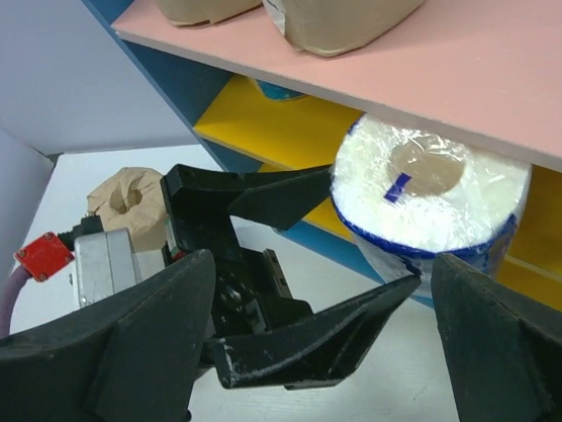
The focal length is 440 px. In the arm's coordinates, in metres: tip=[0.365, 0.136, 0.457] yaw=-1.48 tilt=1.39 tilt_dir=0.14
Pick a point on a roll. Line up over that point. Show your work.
Roll: pixel (427, 192)
Where the gripper would land: (416, 396)
Gap right in the picture ≈ 0.039 m
Gap up in the picture ≈ 0.061 m
Picture right, in the arm's axes = (cos(yaw), sin(yaw)) = (cos(-1.48), sin(-1.48)) = (0.091, -0.996)
Picture up, in the arm's axes = (-sin(yaw), cos(yaw)) = (0.996, 0.091)
Move = gap right × picture right + gap up × picture up = 0.039 × (0.091, -0.996) + 0.061 × (0.996, 0.091) = (0.064, -0.033) m
Goal = tip + move = (0.365, 0.136) + (0.064, -0.033) = (0.429, 0.103) m
Length of the move = √(0.064² + (-0.033)²) = 0.072 m
Lined up before the move (within 0.02 m)? 0.072 ≥ 0.02, so no
